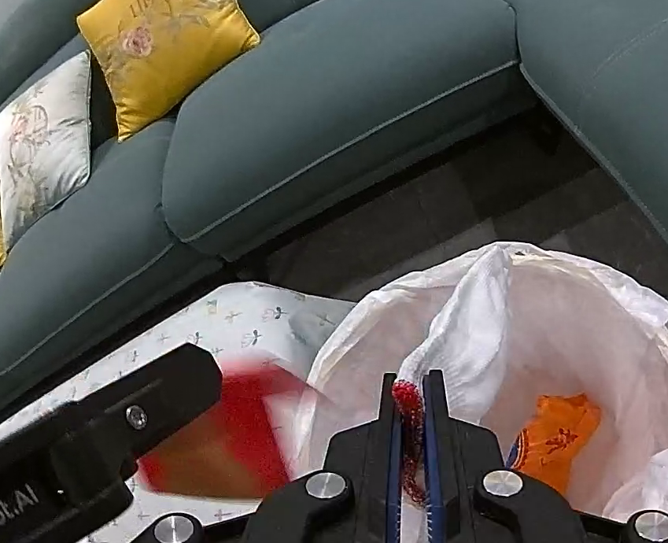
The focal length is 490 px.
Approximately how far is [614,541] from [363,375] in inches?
11.60

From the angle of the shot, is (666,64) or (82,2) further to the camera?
(82,2)

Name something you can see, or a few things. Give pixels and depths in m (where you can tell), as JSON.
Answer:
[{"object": "red knitted string", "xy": [409, 410]}, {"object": "orange wrapper", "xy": [557, 426], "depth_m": 0.361}]

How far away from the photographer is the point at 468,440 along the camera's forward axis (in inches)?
3.71

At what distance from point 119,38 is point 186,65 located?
224mm

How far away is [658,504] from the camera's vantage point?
0.615 ft

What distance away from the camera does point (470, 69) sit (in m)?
0.727

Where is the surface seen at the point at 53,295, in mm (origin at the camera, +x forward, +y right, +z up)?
(941, -617, -51)

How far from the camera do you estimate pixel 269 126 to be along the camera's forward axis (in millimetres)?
803

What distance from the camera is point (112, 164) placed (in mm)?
1045

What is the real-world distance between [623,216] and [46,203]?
4.335 ft

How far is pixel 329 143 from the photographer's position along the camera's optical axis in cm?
78.9

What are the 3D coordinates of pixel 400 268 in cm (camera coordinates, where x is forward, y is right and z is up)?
(101.0, 13.9, 0.6)

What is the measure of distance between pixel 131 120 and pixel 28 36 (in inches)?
22.12

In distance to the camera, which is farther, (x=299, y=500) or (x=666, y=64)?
(x=666, y=64)

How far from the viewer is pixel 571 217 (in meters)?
0.867

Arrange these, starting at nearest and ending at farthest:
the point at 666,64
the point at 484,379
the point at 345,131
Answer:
the point at 484,379, the point at 666,64, the point at 345,131

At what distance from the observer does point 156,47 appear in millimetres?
1007
